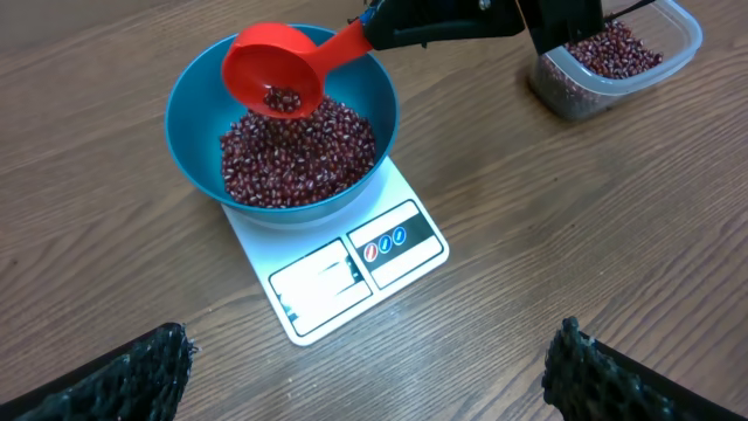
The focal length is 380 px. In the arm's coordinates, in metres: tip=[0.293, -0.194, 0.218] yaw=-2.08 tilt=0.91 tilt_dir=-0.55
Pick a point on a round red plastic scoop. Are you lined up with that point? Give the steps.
Round red plastic scoop: pixel (275, 71)
Spot straight below the gripper: (356, 379)
Error right in the image ≈ -0.060 m
Error up in the image ≈ 0.173 m
Image right, in the arm's axes = (cos(yaw), sin(yaw)) = (cos(-2.08), sin(-2.08)) = (-0.487, -0.873)
Image up, in the arm's axes = (-sin(yaw), cos(yaw)) = (0.873, -0.487)
Move = error right × image right + error up × image up = -0.060 × (-0.487, -0.873) + 0.173 × (0.873, -0.487) = (0.180, -0.032) m
Target = tip + move = (0.293, -0.194) + (0.180, -0.032) = (0.473, -0.226) m
Distance to move = √(0.180² + (-0.032)²) = 0.183 m
Lined up (within 0.02 m)? 0.183 ≥ 0.02, so no
